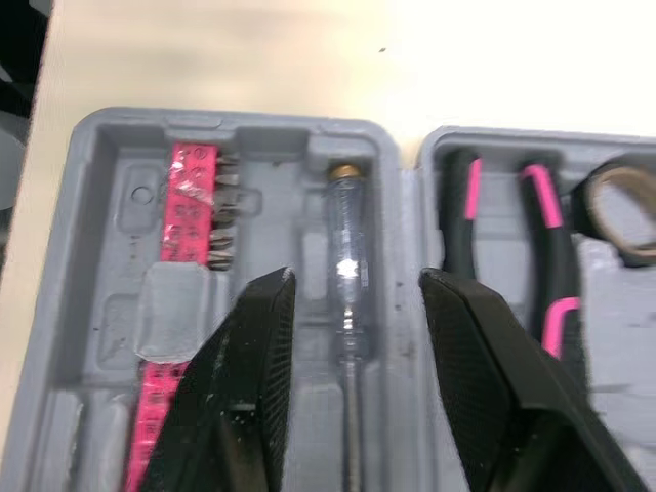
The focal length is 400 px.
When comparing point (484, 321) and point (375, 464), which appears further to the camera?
point (375, 464)

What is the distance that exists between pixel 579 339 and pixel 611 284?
27 mm

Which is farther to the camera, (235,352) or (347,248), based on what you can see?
(347,248)

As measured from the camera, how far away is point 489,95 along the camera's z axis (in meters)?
0.183

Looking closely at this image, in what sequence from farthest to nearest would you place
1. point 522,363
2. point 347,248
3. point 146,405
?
point 347,248 > point 146,405 > point 522,363

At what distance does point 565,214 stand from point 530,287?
3.0cm

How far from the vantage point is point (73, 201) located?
13.2cm

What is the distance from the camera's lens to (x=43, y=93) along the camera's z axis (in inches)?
6.56

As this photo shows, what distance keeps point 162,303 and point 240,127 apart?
6.7 centimetres

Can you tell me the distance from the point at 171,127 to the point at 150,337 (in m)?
0.073

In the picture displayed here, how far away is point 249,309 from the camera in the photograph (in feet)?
0.242

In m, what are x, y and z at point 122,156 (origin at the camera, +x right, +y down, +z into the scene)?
(-0.080, -0.035, 0.153)

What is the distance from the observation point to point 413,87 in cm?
18.1

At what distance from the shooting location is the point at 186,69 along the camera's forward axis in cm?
17.4

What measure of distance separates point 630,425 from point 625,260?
2.33 inches

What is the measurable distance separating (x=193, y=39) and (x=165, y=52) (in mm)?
14

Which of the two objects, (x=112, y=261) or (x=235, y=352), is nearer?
(x=235, y=352)

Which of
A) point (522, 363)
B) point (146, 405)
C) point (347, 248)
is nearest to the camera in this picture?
point (522, 363)

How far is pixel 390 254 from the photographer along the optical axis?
13.5cm

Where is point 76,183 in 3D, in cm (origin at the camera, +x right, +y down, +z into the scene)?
(-8.5, -2.2, 13.4)

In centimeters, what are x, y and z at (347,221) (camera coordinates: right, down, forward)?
(0.7, -0.9, 14.5)

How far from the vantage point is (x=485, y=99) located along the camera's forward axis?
182 millimetres

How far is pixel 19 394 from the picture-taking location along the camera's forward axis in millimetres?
117
